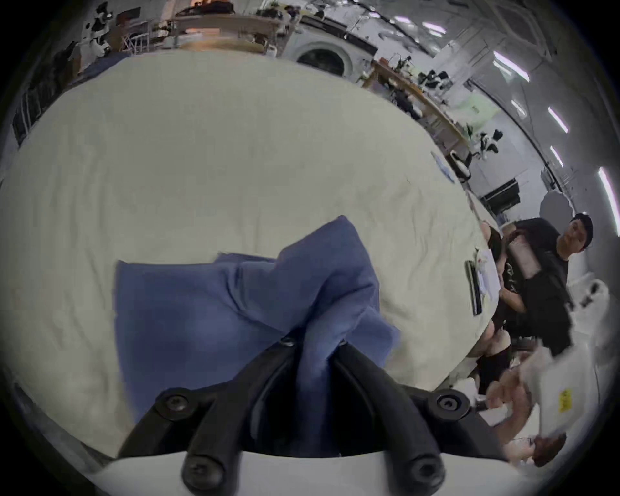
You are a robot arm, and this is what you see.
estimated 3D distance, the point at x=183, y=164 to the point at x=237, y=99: 0.198 m.
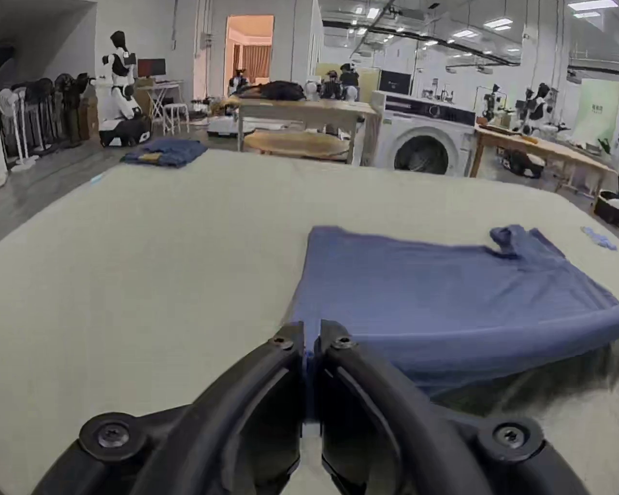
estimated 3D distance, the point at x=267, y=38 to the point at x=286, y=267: 6.930 m.
